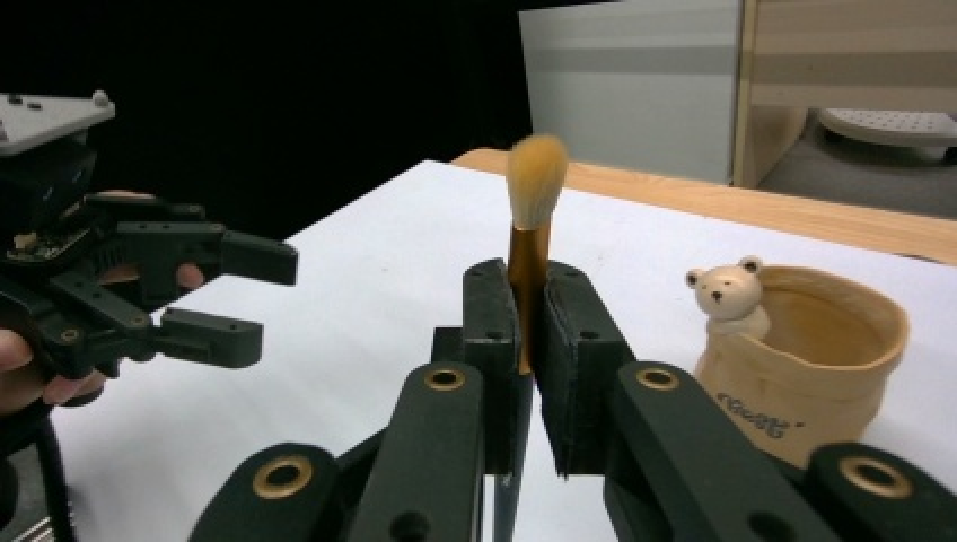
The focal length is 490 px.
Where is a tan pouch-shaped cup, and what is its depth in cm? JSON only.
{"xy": [795, 382], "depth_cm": 21.1}
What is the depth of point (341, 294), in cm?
46.9
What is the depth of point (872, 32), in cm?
109.4
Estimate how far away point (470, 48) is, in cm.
153.2
